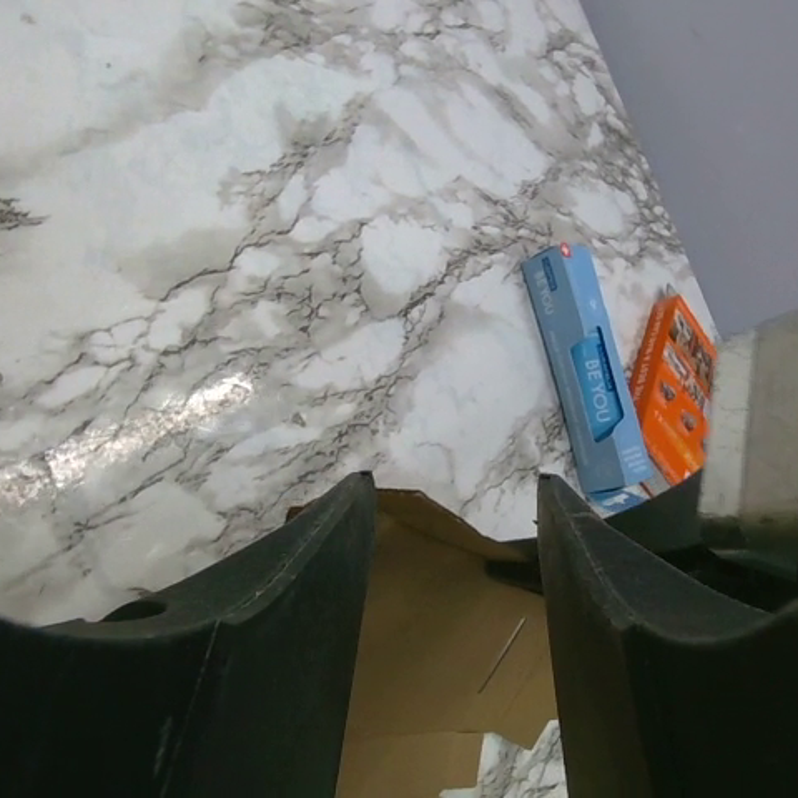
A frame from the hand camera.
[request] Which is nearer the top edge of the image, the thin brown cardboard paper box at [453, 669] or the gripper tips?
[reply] the gripper tips
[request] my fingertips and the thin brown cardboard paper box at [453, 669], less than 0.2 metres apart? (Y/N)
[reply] Y
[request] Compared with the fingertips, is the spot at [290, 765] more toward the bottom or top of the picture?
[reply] bottom
